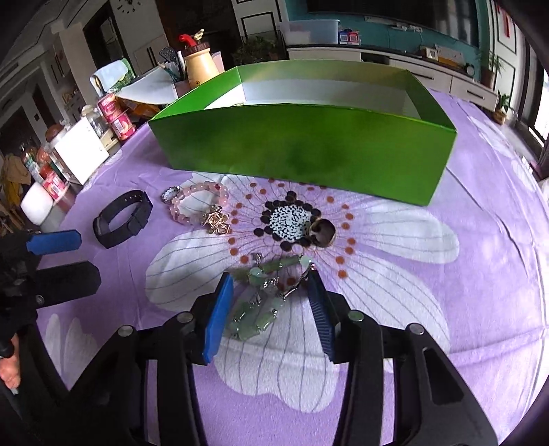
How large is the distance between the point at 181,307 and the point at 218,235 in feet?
0.208

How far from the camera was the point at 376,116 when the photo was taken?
0.348ft

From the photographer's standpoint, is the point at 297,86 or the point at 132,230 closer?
the point at 132,230

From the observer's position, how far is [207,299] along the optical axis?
0.093 meters

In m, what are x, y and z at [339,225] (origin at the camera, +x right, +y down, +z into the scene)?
(0.049, 0.002, 0.149)

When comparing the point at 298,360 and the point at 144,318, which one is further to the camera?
the point at 144,318

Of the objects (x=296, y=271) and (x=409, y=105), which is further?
(x=409, y=105)

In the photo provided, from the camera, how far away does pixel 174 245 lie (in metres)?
0.165

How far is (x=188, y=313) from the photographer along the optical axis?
0.258 feet

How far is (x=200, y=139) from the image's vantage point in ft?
0.583

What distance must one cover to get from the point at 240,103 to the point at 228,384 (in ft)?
1.253

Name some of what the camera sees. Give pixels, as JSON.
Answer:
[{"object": "pale green jade bracelet", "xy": [261, 298]}, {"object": "brown ring", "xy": [323, 233]}]

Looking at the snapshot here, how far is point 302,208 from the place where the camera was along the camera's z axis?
16.5 centimetres

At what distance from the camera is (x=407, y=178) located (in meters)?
0.131

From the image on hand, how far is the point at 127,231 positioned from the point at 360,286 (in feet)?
0.671

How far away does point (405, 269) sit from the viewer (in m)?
0.119

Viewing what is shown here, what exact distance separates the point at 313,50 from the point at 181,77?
1447 mm

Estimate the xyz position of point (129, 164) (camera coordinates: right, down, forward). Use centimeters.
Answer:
(-23.5, -9.6, 28.2)
